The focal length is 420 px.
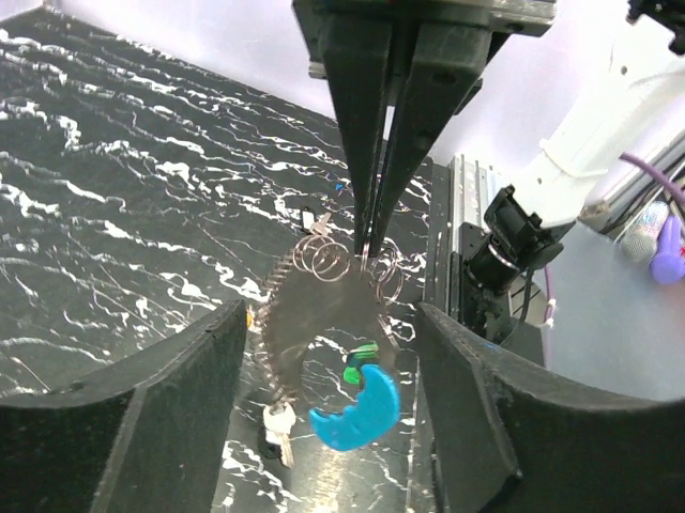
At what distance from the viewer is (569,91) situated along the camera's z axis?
2.158ft

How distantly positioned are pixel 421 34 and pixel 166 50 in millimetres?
725

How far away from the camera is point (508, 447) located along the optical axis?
71 mm

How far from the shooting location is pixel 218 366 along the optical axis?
0.380 feet

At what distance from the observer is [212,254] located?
0.466 meters

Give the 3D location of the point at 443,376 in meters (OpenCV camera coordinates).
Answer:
(0.029, 0.031, 0.111)

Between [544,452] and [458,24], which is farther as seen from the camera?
[458,24]

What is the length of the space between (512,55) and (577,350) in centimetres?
44.3

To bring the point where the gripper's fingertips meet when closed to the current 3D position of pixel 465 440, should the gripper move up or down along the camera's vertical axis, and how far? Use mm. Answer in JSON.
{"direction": "down", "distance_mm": 23}

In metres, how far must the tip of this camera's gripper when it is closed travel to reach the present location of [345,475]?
0.271

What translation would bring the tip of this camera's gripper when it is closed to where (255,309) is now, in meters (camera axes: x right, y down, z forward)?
(-0.081, 0.034, 0.289)

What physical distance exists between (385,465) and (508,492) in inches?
13.28

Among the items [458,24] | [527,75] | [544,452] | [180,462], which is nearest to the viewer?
[544,452]

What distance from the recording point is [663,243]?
71.9 cm

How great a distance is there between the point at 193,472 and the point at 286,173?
52.8cm

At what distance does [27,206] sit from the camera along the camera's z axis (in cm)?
43.4

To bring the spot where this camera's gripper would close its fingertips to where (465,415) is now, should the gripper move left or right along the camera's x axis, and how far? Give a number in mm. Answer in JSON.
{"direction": "right", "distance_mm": 31}

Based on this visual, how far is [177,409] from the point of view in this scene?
0.280ft

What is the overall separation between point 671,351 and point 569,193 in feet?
1.212

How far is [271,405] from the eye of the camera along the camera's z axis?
37.1cm

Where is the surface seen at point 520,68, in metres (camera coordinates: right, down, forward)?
(0.289, -0.297, 0.645)

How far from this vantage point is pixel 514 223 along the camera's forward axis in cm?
46.9

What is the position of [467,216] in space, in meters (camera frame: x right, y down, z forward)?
(0.211, -0.069, 0.666)

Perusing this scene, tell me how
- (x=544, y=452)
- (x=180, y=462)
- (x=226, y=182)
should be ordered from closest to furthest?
(x=544, y=452)
(x=180, y=462)
(x=226, y=182)

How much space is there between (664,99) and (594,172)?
8.1 cm

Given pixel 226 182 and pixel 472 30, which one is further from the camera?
pixel 226 182

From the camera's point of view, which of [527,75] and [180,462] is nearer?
[180,462]
